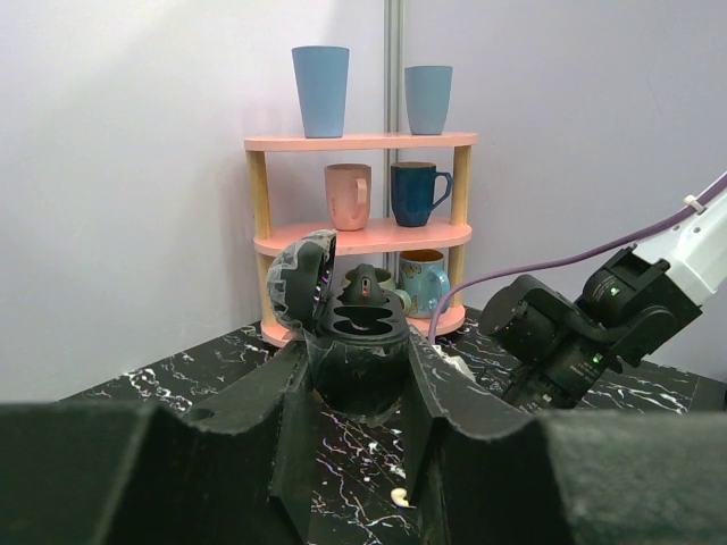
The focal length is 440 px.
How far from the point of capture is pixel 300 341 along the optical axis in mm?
121

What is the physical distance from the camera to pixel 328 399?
0.358 feet

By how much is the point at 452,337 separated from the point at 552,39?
0.558 m

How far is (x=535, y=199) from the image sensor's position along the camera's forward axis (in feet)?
2.819

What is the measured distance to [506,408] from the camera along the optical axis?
0.262ft

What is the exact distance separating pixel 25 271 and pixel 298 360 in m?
0.656

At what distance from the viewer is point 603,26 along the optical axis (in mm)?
708

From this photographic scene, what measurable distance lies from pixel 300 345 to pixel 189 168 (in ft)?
2.271

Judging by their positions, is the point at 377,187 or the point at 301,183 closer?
the point at 301,183

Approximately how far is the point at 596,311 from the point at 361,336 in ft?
1.180

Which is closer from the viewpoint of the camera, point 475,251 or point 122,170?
point 122,170

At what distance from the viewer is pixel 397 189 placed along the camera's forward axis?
80.8 cm

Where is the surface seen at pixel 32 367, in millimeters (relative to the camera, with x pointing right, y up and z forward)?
(-474, -129, 623)

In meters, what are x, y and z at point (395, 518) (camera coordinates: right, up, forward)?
(0.032, -0.254, 0.461)

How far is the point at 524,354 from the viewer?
0.401 m

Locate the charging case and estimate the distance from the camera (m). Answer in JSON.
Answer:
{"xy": [358, 329], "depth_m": 0.119}

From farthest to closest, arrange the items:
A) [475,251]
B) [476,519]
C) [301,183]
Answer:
[475,251] → [301,183] → [476,519]

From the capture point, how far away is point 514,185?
0.881 m
